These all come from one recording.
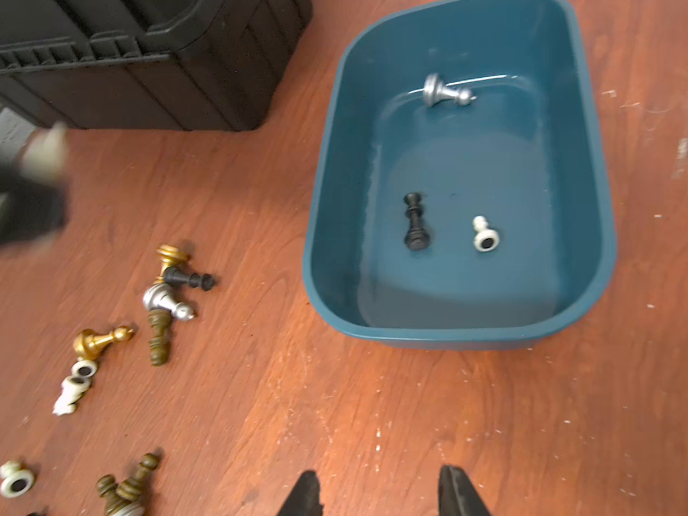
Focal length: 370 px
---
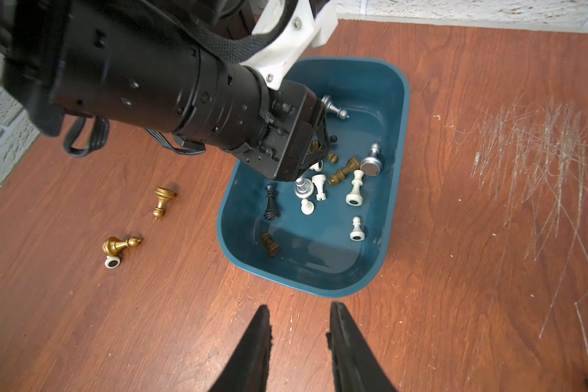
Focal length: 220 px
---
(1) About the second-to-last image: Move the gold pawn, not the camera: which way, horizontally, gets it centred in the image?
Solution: right
